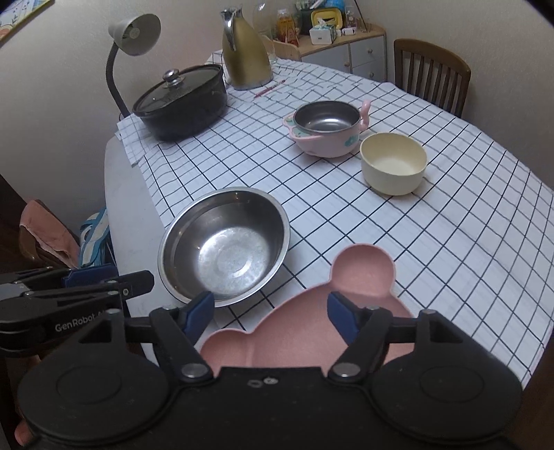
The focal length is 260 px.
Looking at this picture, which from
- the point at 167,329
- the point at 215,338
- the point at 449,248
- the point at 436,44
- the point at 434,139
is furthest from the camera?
the point at 436,44

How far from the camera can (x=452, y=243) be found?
0.31 m

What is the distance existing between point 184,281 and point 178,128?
1.390 ft

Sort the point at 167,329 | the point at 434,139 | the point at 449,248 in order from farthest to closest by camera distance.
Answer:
1. the point at 434,139
2. the point at 449,248
3. the point at 167,329

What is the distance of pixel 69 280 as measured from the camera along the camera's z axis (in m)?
0.15

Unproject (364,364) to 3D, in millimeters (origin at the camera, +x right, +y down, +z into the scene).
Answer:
(24, 33, 58)

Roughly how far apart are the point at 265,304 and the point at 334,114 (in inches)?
14.74

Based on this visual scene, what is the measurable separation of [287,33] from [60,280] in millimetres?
1092

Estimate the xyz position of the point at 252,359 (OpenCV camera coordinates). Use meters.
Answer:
(-0.020, 0.130, 0.252)

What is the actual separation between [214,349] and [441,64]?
129.0cm

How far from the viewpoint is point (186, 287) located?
0.33 m

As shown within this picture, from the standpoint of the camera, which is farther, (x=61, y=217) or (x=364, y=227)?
(x=61, y=217)

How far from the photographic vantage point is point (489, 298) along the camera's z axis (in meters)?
0.25

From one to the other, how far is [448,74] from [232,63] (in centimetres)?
91.2

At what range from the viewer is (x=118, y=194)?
55.4cm

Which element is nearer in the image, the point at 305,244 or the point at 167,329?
the point at 167,329

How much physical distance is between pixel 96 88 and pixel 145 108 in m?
0.46

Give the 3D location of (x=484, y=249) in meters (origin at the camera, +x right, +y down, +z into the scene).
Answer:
(0.316, 0.019, 0.290)

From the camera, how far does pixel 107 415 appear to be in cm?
3.5

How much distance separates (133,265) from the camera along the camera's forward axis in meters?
0.41

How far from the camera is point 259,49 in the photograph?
63.7 centimetres

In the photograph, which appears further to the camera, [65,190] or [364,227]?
[65,190]

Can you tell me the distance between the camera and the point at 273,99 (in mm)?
639
